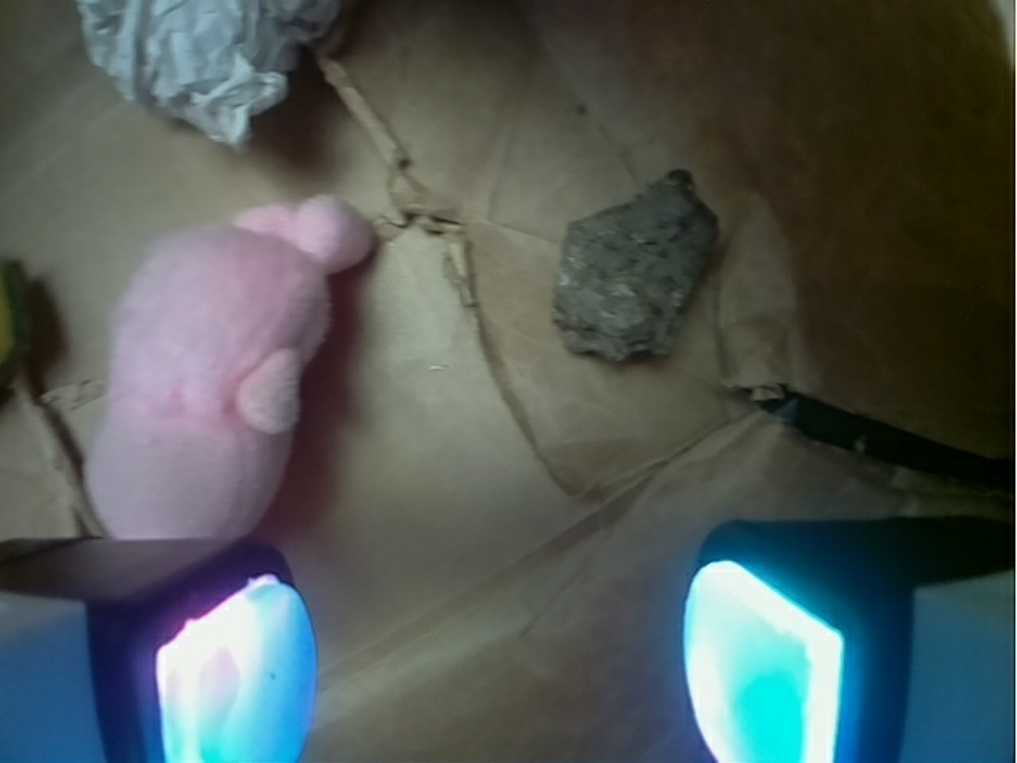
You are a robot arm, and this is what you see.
Suppose the toy gets towed away from the rock. Which side of the toy is at the front, left or right? Answer: left
Suppose the image were accidentally flipped left-to-right. On which side of centre would the toy then be, right or left? Answer: right
